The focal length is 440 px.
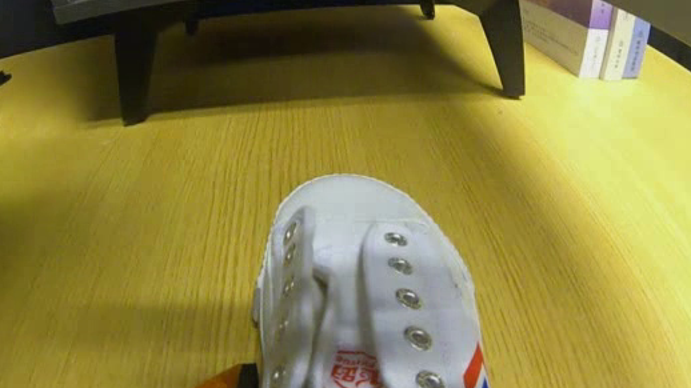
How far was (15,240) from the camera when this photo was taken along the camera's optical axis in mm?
226

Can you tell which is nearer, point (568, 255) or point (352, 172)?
point (568, 255)

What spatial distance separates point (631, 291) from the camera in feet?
0.645

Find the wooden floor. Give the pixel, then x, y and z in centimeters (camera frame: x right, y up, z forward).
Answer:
[56,251], at (-17.3, -4.1, 22.1)

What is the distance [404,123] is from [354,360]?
0.241 m

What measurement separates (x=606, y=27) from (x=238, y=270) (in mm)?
400

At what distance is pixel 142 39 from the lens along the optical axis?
305 millimetres

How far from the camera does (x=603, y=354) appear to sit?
0.170m

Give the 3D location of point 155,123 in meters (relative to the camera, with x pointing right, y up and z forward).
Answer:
(-0.156, 0.068, 0.333)

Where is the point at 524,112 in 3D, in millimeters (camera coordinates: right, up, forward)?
(149, 75, 333)

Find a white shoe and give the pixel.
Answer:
(370, 318)

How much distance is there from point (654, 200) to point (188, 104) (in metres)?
0.381

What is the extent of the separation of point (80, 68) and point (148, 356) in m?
0.458

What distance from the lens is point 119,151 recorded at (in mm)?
302

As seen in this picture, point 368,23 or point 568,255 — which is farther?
point 368,23

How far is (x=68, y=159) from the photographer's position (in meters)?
0.298

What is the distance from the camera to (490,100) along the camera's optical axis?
0.347 m

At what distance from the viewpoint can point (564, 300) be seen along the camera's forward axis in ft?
0.645
